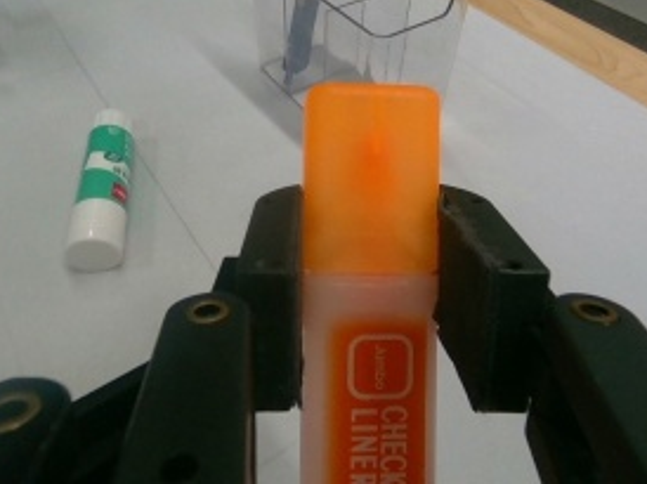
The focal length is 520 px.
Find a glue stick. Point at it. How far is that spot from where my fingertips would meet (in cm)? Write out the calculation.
Where the fingertips would meet: pixel (363, 229), depth: about 11.2 cm
Glue stick: pixel (95, 239), depth: about 23.3 cm
Forward = object depth - fingertip depth = 23.3 - 11.2 = 12.1 cm
Right of the fingertips: about -11.2 cm
Down from the fingertips: about 1.2 cm
Total distance = sqrt(forward^2 + right^2 + down^2) = sqrt(12.1^2 + (-11.2)^2 + 1.2^2) = 16.5 cm
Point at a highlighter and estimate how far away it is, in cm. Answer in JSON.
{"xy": [369, 147], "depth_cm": 9.6}
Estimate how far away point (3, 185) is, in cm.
28.6
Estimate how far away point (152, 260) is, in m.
0.254
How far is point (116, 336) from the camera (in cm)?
22.8
